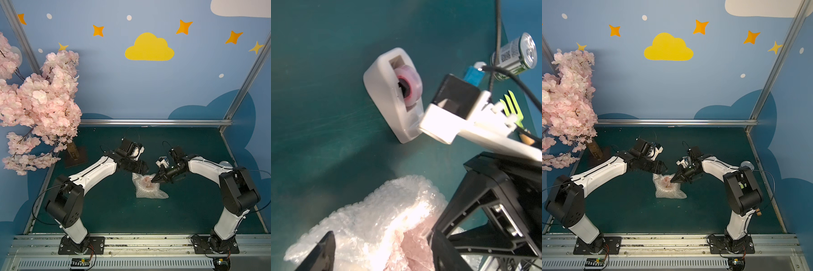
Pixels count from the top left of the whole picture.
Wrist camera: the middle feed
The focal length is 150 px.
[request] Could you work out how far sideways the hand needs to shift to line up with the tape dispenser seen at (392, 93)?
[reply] 1.0 centimetres to the right
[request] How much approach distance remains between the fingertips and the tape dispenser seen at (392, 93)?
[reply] 13.3 centimetres
